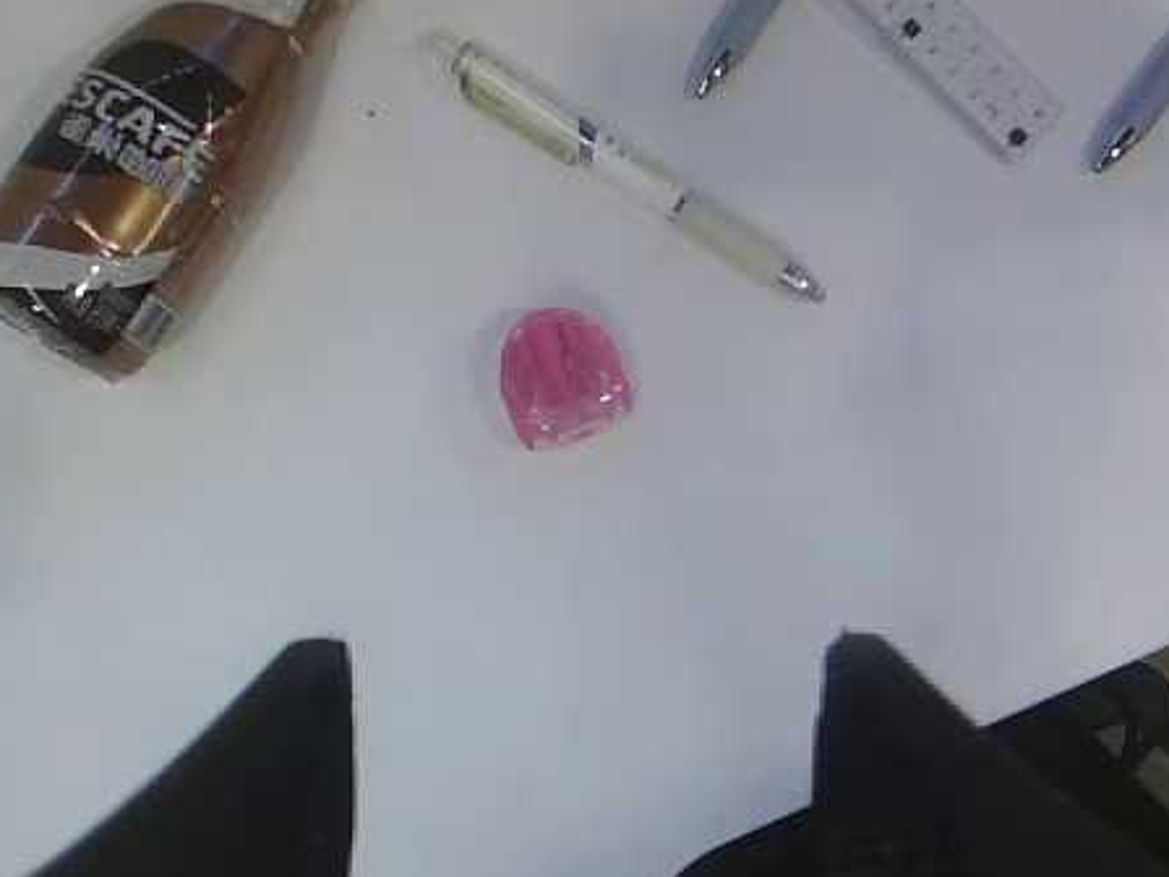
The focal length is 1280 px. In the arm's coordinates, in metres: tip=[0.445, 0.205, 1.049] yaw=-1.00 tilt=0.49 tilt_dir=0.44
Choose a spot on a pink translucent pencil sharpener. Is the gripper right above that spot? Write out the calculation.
Pink translucent pencil sharpener: at (572, 371)
Going straight down, the gripper lands at: (508, 601)
Error right in the image ≈ 0.019 m
Error up in the image ≈ 0.070 m
Image right, in the arm's axes = (cos(yaw), sin(yaw)) = (cos(-1.00), sin(-1.00)) = (0.540, -0.841)
Image up, in the arm's axes = (-sin(yaw), cos(yaw)) = (0.841, 0.540)
Move = error right * image right + error up * image up = 0.019 * (0.540, -0.841) + 0.070 * (0.841, 0.540) = (0.069, 0.022) m
New position = tip + move = (0.445, 0.205) + (0.069, 0.022) = (0.514, 0.227) m
Distance to move = sqrt(0.069^2 + 0.022^2) = 0.072 m
Lined up (within 0.02 m)? 0.072 >= 0.02, so no
